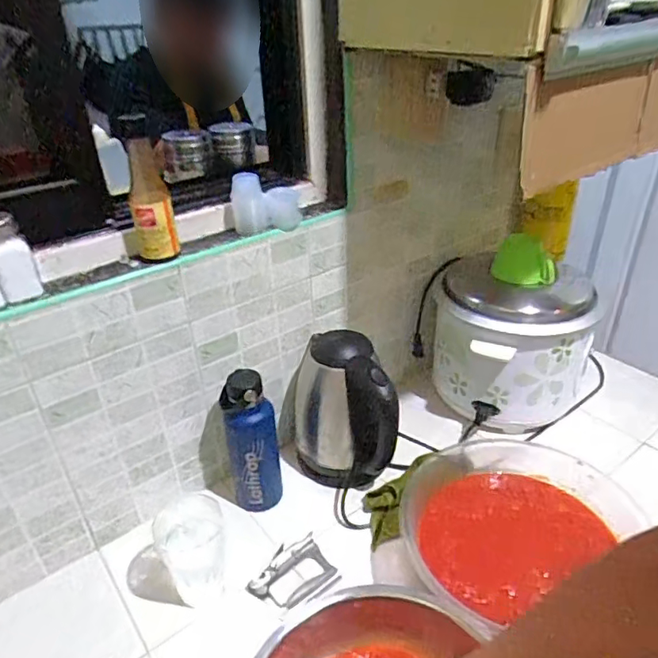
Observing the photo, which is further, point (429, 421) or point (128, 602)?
point (429, 421)

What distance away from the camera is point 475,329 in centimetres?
84.5

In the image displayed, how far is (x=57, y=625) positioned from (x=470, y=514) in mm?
549

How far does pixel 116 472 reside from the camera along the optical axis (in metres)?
0.73

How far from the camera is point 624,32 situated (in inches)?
22.77

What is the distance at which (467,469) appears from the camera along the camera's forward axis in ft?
2.54

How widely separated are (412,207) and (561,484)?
0.49 meters

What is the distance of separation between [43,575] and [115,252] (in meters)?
0.45

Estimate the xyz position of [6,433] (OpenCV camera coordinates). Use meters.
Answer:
(-0.374, 0.121, 0.625)

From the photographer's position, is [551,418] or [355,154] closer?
[355,154]

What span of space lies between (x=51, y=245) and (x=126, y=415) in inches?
9.23

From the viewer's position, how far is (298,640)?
0.60 metres

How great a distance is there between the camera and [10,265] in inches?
22.50

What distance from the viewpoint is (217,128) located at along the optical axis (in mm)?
790

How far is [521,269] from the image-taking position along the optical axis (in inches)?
36.51

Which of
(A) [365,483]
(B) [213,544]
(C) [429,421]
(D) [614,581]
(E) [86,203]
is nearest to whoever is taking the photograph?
(D) [614,581]

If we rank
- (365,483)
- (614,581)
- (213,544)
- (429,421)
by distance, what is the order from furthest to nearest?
1. (429,421)
2. (365,483)
3. (213,544)
4. (614,581)

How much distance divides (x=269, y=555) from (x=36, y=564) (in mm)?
315

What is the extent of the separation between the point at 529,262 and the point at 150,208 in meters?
0.63

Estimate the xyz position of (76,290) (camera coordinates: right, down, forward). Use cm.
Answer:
(-28.6, -4.4, 61.0)

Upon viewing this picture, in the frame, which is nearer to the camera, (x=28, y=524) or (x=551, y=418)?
(x=28, y=524)

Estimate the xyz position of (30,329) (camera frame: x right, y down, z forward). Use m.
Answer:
(-0.327, 0.000, 0.590)

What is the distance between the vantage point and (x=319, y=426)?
814 millimetres
